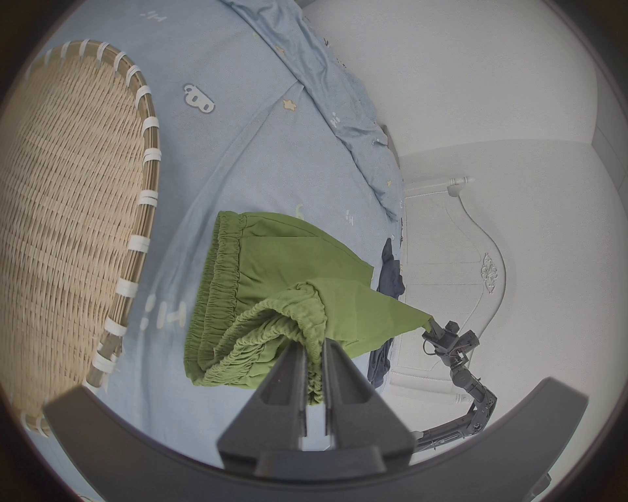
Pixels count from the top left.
At what distance from the camera does the spot at pixel (314, 196) appear (millimetres)?
326 mm

Which one is less deep in the scene, the spot at pixel (169, 167) or the spot at pixel (305, 257)?
the spot at pixel (169, 167)

quick q: the spot at pixel (233, 175) under 400 mm from the cam? (Y/N)
Y

Which one's nearer, the spot at pixel (433, 118) or the spot at pixel (165, 183)?
the spot at pixel (165, 183)

Looking at this photo, what's the depth of the spot at pixel (427, 196) (millimetres)?
1092 mm

